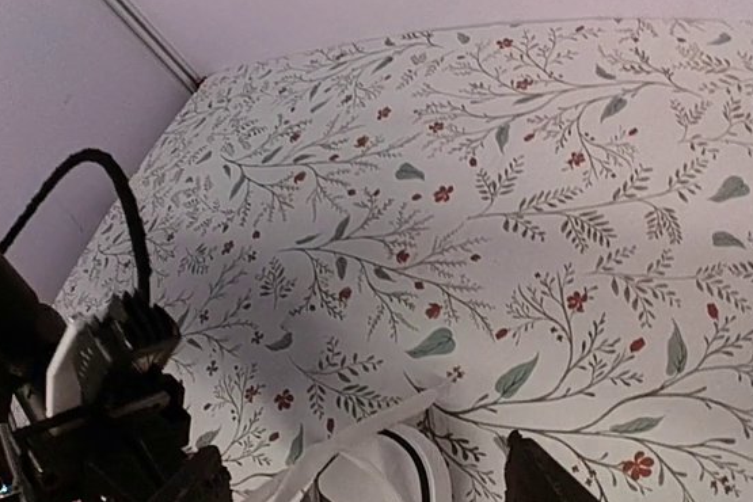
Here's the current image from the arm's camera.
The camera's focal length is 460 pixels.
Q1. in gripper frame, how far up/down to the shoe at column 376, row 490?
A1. down 123 mm

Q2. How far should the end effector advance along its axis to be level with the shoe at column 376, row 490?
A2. 73 mm

